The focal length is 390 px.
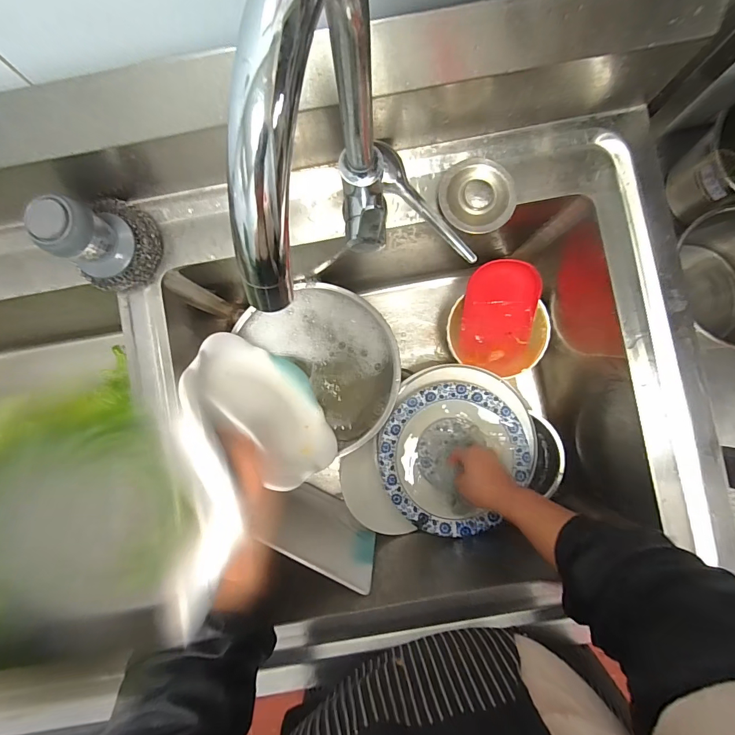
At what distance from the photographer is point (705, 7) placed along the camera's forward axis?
12.91 inches

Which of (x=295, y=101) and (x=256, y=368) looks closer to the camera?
(x=295, y=101)

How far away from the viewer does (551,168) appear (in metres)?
0.435

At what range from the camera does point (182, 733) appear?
26.5cm

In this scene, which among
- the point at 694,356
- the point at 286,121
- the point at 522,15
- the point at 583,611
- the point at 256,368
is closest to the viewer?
the point at 286,121

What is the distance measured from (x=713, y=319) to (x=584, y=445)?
0.818 feet

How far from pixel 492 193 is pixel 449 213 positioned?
5.2 cm

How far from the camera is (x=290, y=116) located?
0.138m

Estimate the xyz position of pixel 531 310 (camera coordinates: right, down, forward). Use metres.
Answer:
(0.250, -0.087, 0.591)

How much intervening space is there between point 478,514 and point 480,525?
0.015 meters

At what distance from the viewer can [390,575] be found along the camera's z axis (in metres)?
0.498

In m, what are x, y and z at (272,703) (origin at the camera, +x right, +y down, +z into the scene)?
(-0.089, 0.317, 0.366)

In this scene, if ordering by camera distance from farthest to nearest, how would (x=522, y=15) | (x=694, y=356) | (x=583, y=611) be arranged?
(x=694, y=356), (x=583, y=611), (x=522, y=15)

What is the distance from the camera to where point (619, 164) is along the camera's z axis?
430 millimetres

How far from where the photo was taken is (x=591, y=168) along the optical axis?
433 millimetres

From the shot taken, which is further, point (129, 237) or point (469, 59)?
point (129, 237)

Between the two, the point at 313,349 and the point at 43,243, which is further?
the point at 313,349

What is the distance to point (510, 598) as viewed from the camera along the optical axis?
394 mm

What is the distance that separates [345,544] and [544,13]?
602 millimetres

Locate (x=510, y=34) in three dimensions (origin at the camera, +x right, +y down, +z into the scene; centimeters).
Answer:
(11.9, -27.8, 32.3)

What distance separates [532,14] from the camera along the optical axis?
315 mm

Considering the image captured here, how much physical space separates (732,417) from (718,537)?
0.209 m

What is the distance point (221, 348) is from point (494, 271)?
0.402 meters
